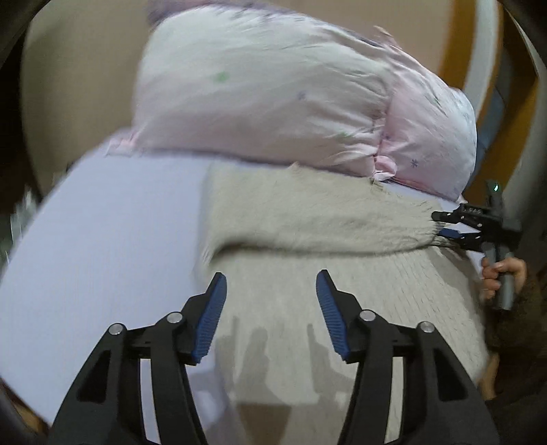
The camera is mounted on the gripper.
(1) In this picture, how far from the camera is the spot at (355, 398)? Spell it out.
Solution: Four centimetres.
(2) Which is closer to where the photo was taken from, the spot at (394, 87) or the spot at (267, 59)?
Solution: The spot at (267, 59).
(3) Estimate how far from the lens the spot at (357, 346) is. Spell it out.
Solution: Six centimetres.
